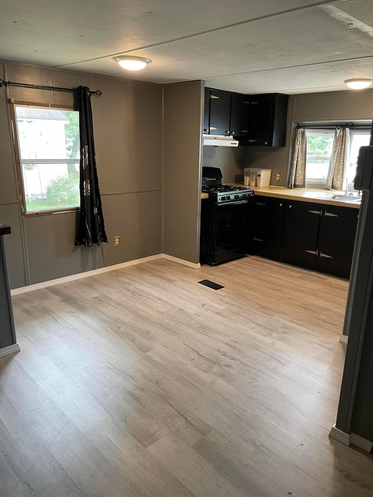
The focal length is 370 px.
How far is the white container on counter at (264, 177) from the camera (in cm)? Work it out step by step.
Endpoints: (264, 168), (264, 187)
Actual size ≈ 29.0 cm
Apparent size = 187 − 168 = 19 px
Depth = focal length × actual size ÷ apparent size = 370 × 29.0 ÷ 19 = 564.7 cm
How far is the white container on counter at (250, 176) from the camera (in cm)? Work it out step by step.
Endpoints: (250, 167), (251, 186)
Actual size ≈ 30.2 cm
Apparent size = √((251 − 250)² + (186 − 167)²) = 19 px
Depth = focal length × actual size ÷ apparent size = 370 × 30.2 ÷ 19 = 588.1 cm
